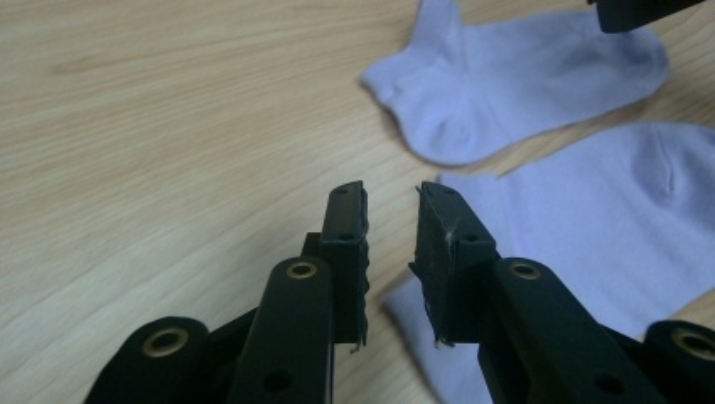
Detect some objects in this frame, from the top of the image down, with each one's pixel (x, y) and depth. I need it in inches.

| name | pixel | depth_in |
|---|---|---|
| light purple sock | [457, 95] | 7.2 |
| light purple sock | [623, 216] | 6.5 |

